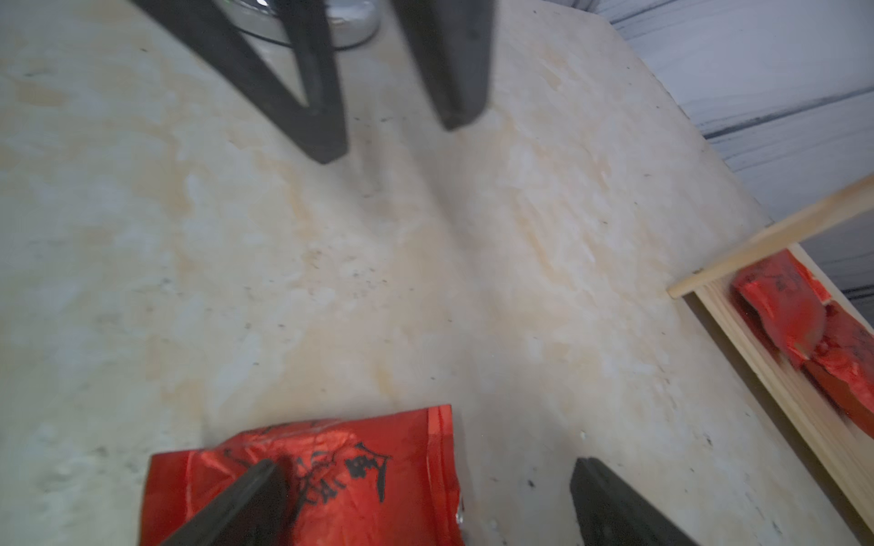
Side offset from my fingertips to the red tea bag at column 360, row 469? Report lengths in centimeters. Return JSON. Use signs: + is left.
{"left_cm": 2.3}
